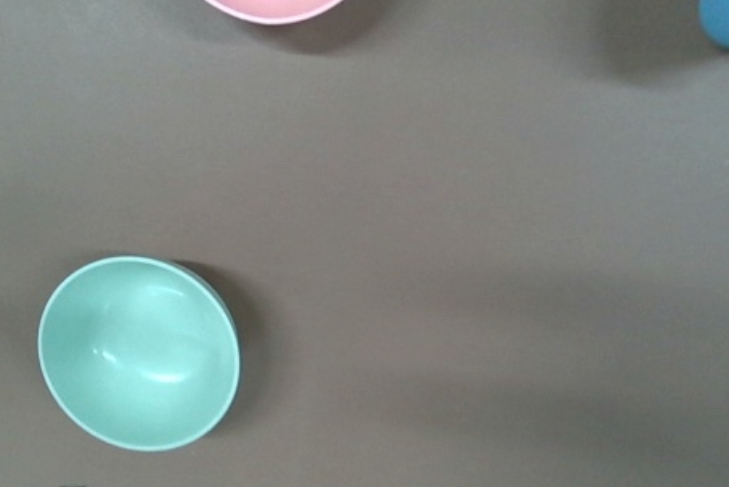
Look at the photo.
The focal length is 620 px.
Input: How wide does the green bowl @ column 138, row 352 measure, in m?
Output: 0.134
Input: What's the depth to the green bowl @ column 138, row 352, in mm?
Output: 457
